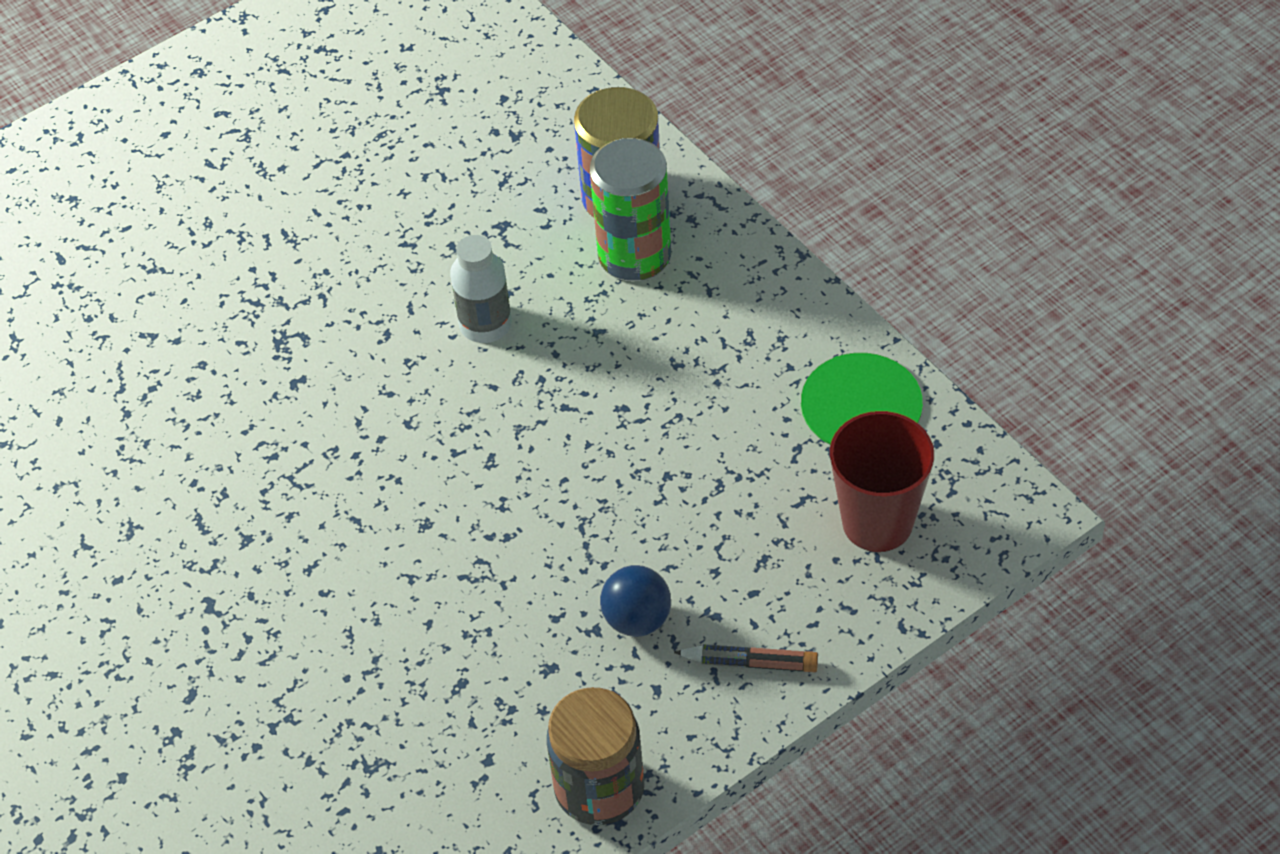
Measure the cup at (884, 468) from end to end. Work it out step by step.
True size ≈ 11.3 cm
Endpoints: (874, 411), (899, 545)
Size in the image = √((899 - 874)² + (545 - 411)²) = 136 px
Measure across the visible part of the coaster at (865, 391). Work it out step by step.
True size ≈ 10.1 cm
Endpoints: (801, 408), (915, 379)
Size in the image = √((915 - 801)² + (408 - 379)²) = 118 px
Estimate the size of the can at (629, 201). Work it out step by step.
True size ≈ 13.0 cm
Endpoints: (626, 138), (634, 280)
Size in the image = √((634 - 626)² + (280 - 138)²) = 142 px
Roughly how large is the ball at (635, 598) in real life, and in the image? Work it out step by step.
True size ≈ 5.6 cm
Endpoints: (635, 565), (635, 636)
Size in the image = 636 - 565 = 71 px
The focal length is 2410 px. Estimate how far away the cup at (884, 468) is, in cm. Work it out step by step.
Depth = focal length · true size / size in the image = 2410 · 11.3 / 136 = 200.2 cm
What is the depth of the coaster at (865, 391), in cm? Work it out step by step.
Depth = focal length · true size / size in the image = 2410 · 10.1 / 118 = 206.3 cm
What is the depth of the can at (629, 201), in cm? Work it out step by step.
Depth = focal length · true size / size in the image = 2410 · 13.0 / 142 = 220.6 cm
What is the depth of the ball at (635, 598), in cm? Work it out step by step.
Depth = focal length · true size / size in the image = 2410 · 5.6 / 71 = 190.1 cm
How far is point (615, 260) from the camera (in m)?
2.112
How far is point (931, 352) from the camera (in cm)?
313.9
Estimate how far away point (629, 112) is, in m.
2.105
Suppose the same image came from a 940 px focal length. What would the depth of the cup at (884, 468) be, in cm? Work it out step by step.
Depth = focal length · true size / size in the image = 940 · 11.3 / 136 = 78.1 cm
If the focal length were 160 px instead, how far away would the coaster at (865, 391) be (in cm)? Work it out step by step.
Depth = focal length · true size / size in the image = 160 · 10.1 / 118 = 13.7 cm
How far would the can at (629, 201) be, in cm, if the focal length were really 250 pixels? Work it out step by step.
Depth = focal length · true size / size in the image = 250 · 13.0 / 142 = 22.9 cm
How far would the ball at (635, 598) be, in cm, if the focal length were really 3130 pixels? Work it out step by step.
Depth = focal length · true size / size in the image = 3130 · 5.6 / 71 = 246.9 cm
